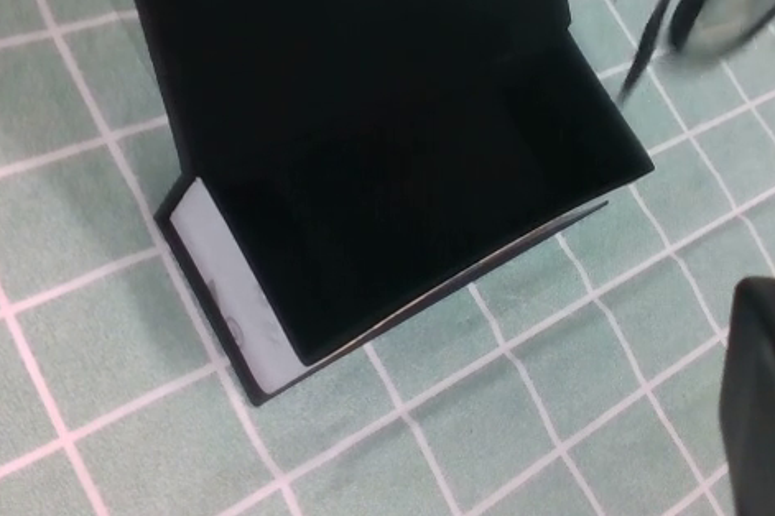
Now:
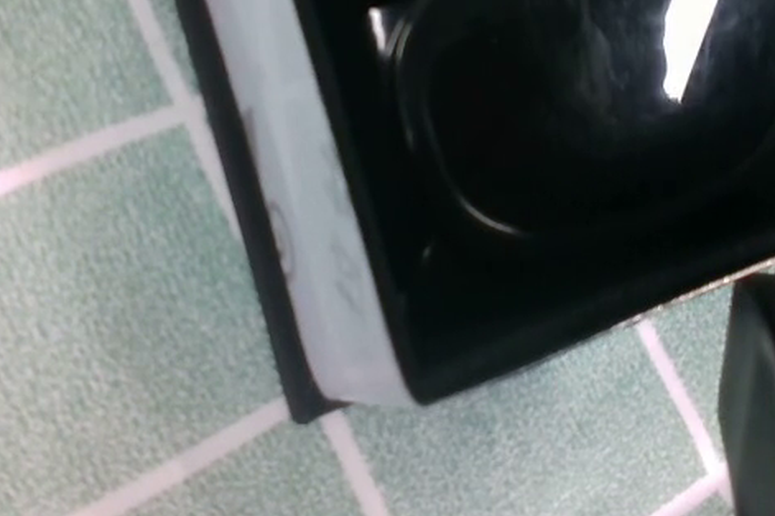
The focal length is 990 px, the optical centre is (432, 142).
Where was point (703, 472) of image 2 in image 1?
[393, 406]
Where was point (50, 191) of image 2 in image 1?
[108, 283]
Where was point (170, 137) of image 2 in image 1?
[156, 261]
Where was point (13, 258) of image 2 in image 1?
[95, 309]
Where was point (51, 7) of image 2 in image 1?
[107, 208]
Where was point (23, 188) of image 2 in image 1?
[98, 281]
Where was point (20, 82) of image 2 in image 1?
[96, 239]
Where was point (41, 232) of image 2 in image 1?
[105, 299]
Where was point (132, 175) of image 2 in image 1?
[141, 276]
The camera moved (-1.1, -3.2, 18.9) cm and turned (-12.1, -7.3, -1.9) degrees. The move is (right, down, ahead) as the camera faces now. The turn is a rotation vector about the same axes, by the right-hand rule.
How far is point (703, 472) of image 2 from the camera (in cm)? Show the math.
Match in image 1: (393, 406)
Lens distortion: small
With the camera's turn undone = (393, 406) rotated by (12.1, 7.3, 1.9) degrees = (514, 192)
Parallax in y = 192 - 472 = -280 px
Pixels from centre = 192 - 142 = 50 px
Depth = (focal length * move down - pixels from centre * move ahead) / parallax = (990 * (-3.2) - 50 * 18.9) / (-280) = (-3168 - 945) / (-280) = -4113 / (-280) = 14.7 cm
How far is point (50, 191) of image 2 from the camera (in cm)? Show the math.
Match in image 1: (108, 283)
Lens distortion: small
With the camera's turn undone = (108, 283) rotated by (12.1, 7.3, 1.9) degrees = (244, 63)
Parallax in x = 244 - 50 = 194 px
Pixels from centre = 244 - 432 = -188 px
Depth = (focal length * move right - pixels from centre * move ahead) / parallax = (990 * (-1.1) - (-188) * 18.9) / 194 = (-1089 - (-3553.2)) / 194 = 2464.2 / 194 = 12.7 cm
